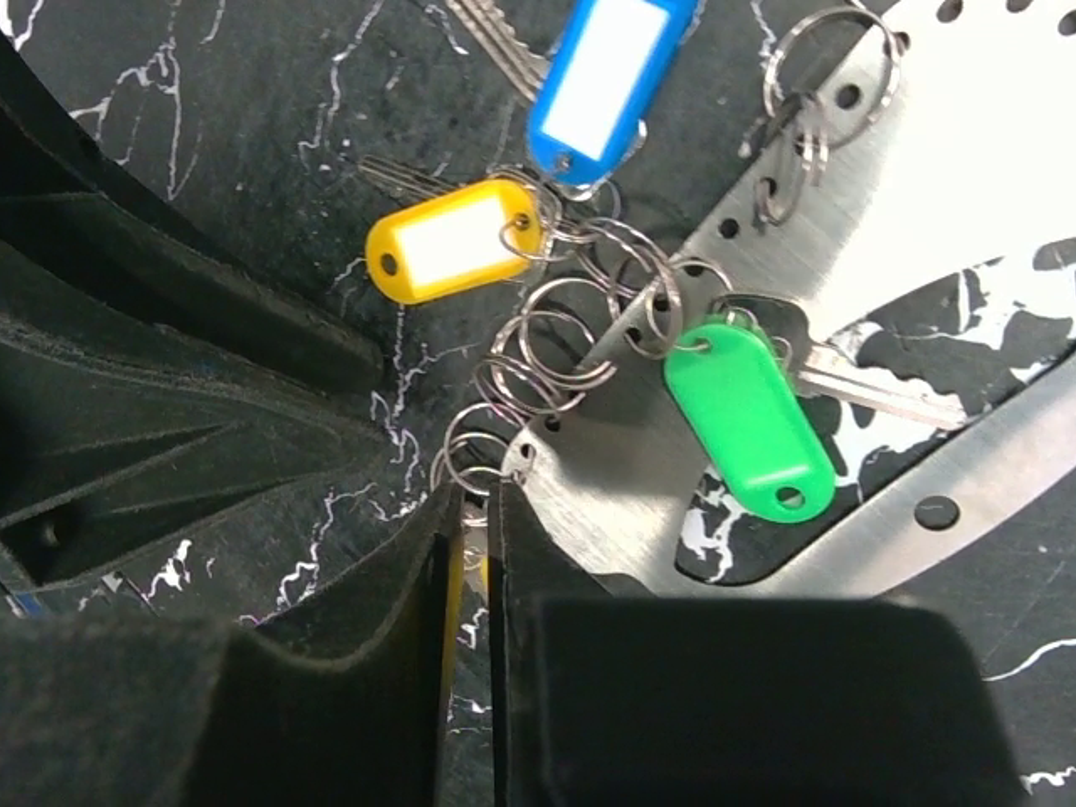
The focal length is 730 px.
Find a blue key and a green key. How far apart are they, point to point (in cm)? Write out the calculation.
Blue key: pixel (609, 76), depth ~ 14.4 cm
Green key: pixel (747, 422), depth ~ 15.0 cm
Gap across the image ~ 7.5 cm
Depth gap = 15.0 - 14.4 = 0.6 cm
Total distance = sqrt(gap across the image**2 + depth gap**2) = sqrt(7.5**2 + 0.6**2) = 7.5 cm
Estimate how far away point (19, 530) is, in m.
0.141
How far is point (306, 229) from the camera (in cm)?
19.1
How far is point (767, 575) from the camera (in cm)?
16.8
